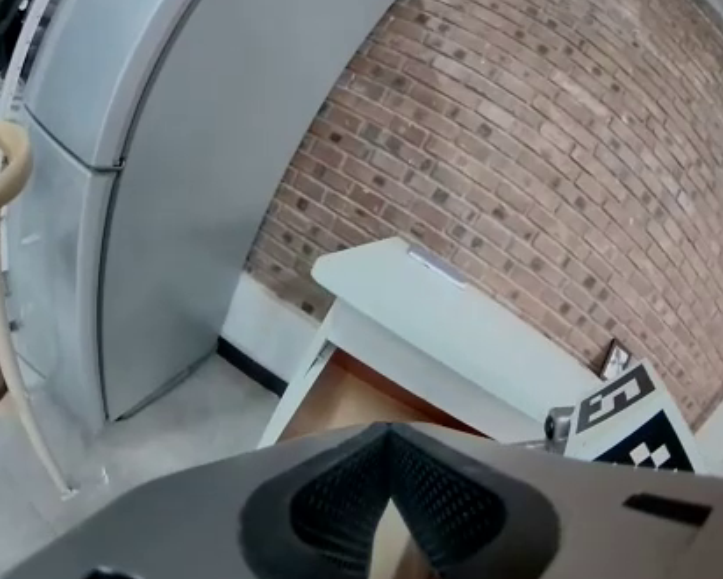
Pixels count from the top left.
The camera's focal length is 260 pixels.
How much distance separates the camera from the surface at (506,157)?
0.658 m.
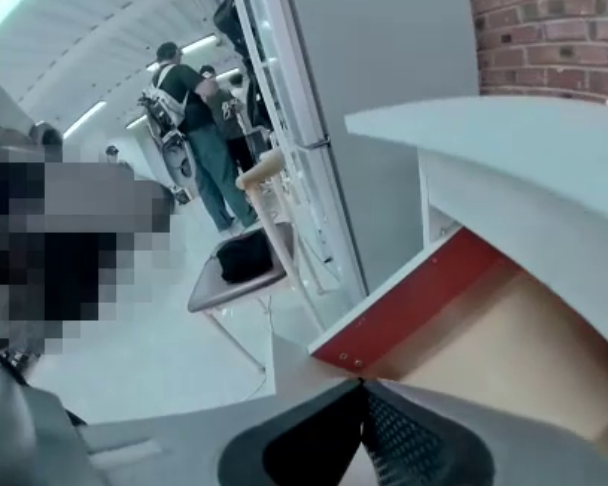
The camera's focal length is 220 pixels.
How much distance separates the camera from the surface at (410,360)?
0.246 m.
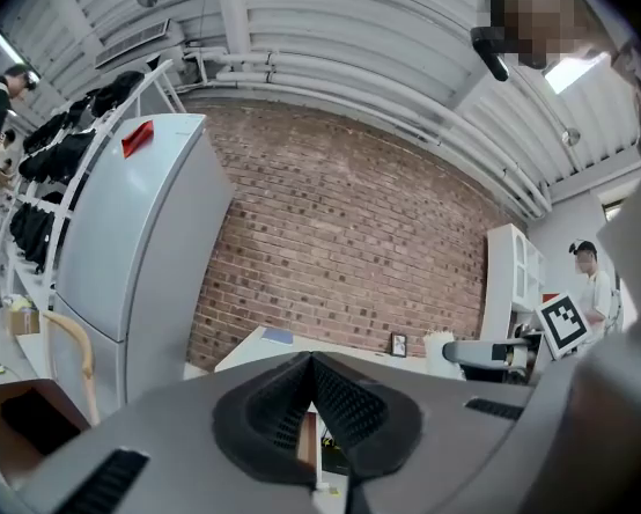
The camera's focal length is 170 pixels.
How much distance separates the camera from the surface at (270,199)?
1.092 m.
